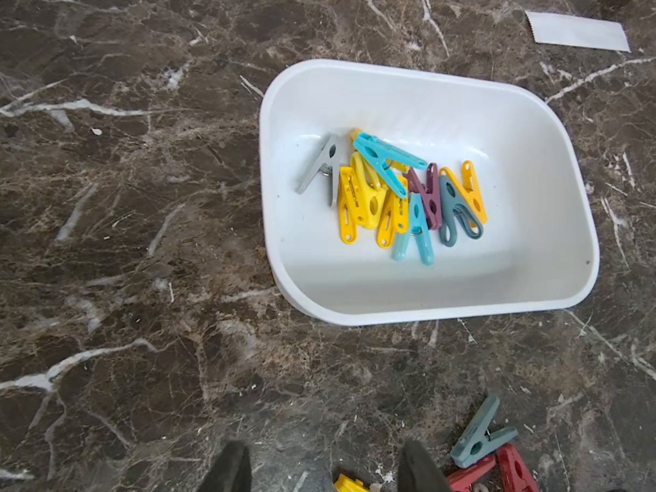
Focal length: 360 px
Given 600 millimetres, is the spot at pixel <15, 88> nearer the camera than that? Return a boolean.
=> True
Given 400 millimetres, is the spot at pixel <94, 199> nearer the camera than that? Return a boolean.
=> True
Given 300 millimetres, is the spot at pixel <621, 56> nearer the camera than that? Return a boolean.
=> False
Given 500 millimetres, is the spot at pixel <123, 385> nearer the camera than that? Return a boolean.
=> True
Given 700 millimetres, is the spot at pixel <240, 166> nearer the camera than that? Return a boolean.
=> True
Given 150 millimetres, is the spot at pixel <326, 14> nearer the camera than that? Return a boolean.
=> False
